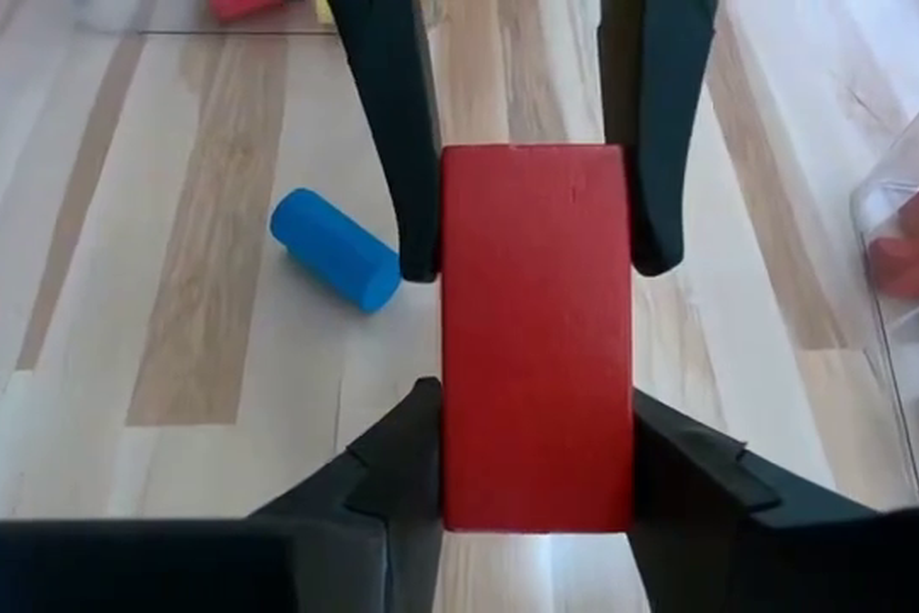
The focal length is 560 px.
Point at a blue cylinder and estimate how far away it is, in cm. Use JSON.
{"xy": [336, 247], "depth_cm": 25.2}
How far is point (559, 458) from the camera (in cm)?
8.6
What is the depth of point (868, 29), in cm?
39.6
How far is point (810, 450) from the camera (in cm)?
25.0
